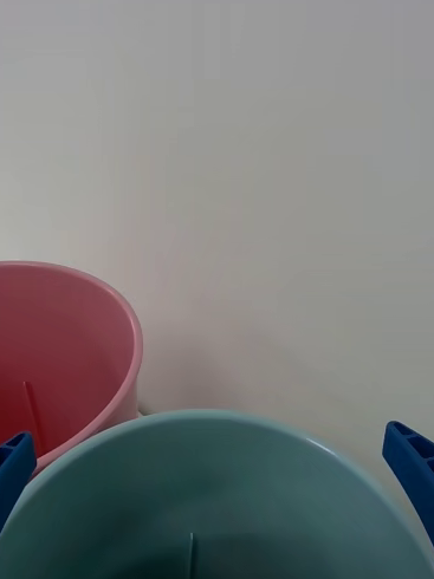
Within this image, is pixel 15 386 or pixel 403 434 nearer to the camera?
pixel 403 434

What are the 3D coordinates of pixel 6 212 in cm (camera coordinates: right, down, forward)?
(-26.2, -9.6, 57.4)

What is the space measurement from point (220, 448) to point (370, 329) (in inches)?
5.33

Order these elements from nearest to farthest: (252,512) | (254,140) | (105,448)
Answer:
1. (105,448)
2. (252,512)
3. (254,140)

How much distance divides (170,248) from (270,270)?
0.100 metres

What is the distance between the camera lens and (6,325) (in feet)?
1.070

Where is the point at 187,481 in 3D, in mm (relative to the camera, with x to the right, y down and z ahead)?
(-15, 96, 228)

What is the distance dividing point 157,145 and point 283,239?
0.124 meters

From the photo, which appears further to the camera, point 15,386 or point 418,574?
point 15,386

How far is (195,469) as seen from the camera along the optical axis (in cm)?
22.5

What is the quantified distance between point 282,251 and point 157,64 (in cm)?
15.5

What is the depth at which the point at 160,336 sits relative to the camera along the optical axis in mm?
458

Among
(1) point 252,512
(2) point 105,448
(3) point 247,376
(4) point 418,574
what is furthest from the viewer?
(3) point 247,376

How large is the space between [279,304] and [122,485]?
175 millimetres

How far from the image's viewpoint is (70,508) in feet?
0.649

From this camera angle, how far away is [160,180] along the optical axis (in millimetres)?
371

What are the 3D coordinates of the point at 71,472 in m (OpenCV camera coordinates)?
(-0.062, 0.077, 0.192)

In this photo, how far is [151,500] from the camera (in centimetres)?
22.8

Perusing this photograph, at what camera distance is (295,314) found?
33.5cm

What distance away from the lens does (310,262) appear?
309mm

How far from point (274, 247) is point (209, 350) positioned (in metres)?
0.133

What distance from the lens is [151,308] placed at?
0.448m

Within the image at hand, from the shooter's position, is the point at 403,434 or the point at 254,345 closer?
the point at 403,434
